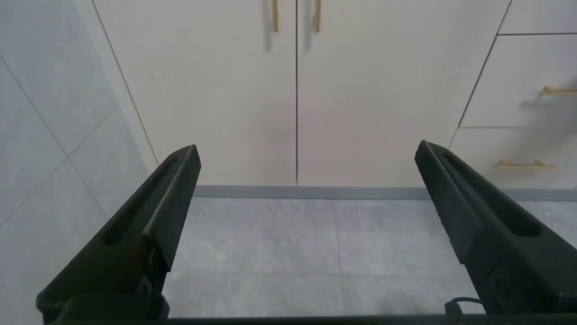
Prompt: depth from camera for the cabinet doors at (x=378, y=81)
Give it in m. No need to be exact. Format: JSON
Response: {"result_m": 0.68}

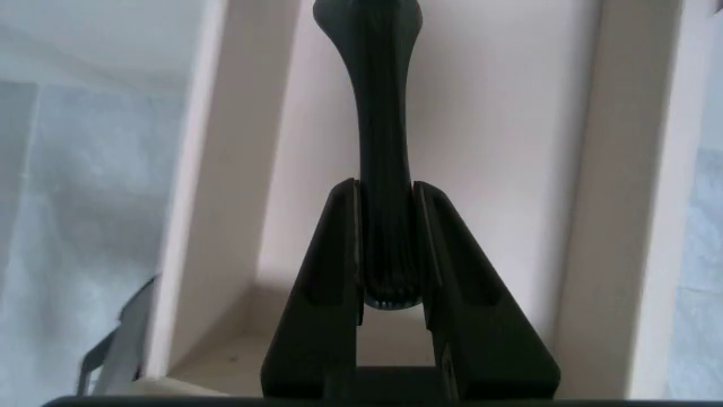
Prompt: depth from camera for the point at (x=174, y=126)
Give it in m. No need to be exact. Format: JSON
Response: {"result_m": 0.95}

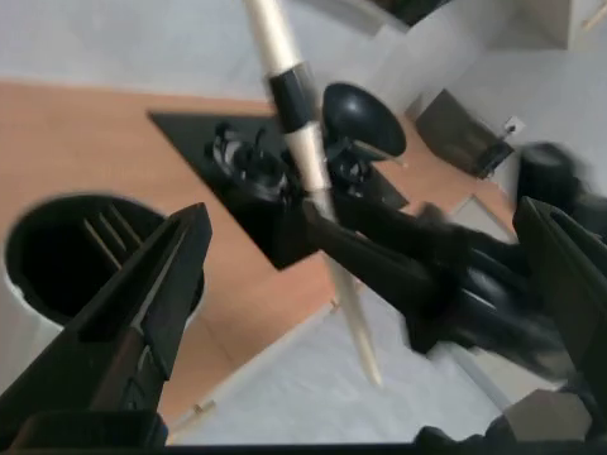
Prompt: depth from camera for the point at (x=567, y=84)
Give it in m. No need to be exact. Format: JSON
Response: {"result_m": 1.73}

